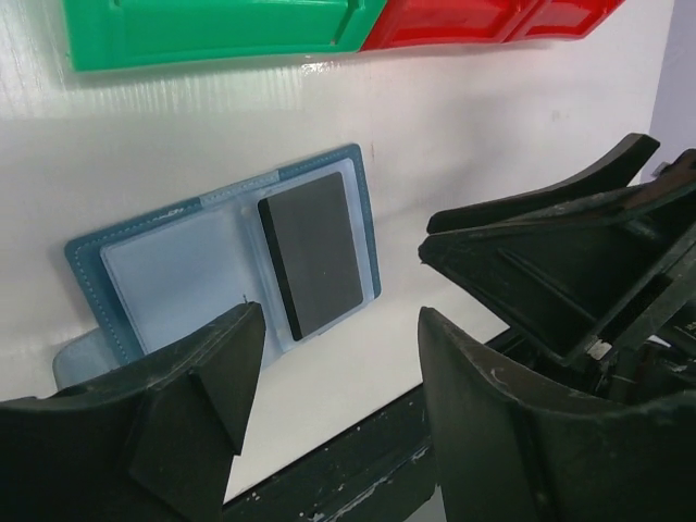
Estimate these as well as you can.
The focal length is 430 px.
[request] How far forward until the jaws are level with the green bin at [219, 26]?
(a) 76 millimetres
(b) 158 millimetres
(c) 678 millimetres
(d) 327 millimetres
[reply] (a) 76 millimetres
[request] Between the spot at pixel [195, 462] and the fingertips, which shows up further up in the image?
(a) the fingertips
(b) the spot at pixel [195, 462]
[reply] (a) the fingertips
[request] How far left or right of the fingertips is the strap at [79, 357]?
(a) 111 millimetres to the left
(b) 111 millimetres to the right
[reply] (a) 111 millimetres to the left
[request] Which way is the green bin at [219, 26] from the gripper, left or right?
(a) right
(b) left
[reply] (b) left
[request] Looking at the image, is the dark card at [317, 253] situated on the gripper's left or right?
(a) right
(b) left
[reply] (b) left
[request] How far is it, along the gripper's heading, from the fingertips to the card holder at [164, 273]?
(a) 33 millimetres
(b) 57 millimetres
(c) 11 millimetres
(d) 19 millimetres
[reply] (a) 33 millimetres
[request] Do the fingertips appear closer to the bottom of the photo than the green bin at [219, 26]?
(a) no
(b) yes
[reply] (b) yes
